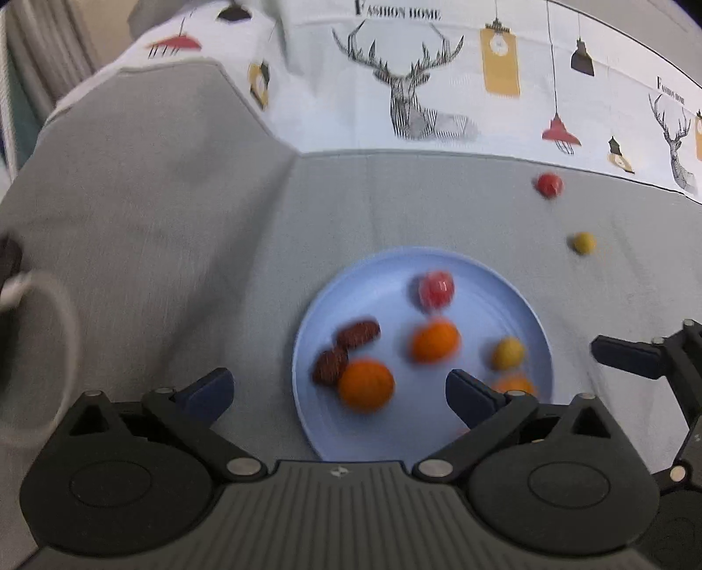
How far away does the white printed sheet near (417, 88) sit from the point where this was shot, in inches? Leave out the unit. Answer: 15.1
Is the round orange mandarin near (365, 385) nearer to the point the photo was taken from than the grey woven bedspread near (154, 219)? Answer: No.
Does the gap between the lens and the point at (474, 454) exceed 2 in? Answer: Yes.
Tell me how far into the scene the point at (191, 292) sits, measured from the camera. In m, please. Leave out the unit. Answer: 0.166
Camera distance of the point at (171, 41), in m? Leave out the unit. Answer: 0.241
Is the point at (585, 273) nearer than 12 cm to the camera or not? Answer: No.
